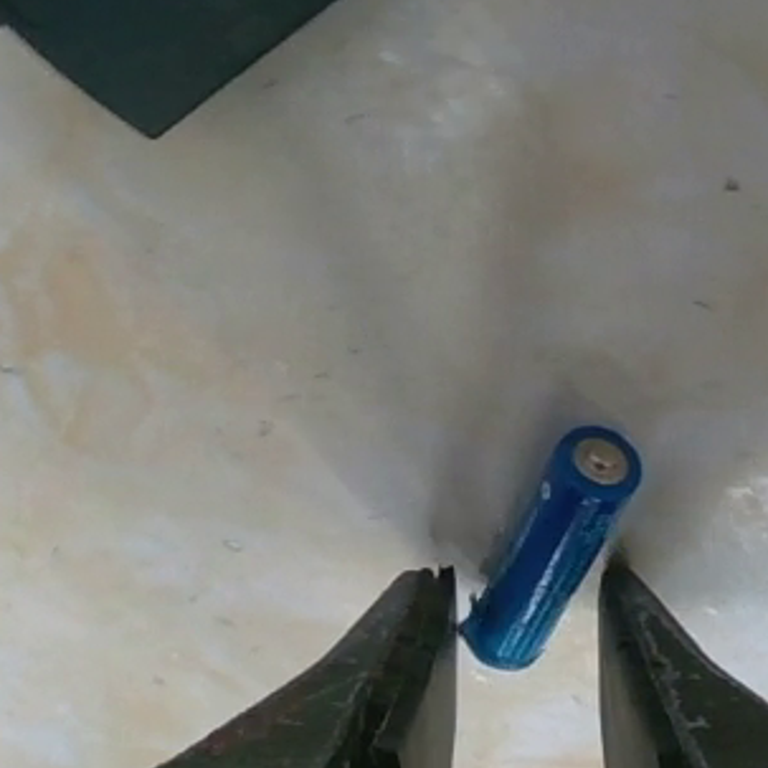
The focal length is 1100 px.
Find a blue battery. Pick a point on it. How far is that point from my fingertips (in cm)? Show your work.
Where the fingertips would meet: at (521, 585), depth ≈ 14.9 cm
Blue battery: at (591, 475), depth ≈ 13.0 cm
Forward = object depth - fingertip depth = 13.0 - 14.9 = -1.9 cm
Right of the fingertips ≈ 0.9 cm
Down from the fingertips ≈ -1.6 cm
Total distance = sqrt(forward^2 + right^2 + down^2) = sqrt((-1.9)^2 + 0.9^2 + (-1.6)^2) = 2.6 cm
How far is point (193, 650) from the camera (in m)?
0.188
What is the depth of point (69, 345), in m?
0.137
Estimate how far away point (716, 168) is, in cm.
10.0
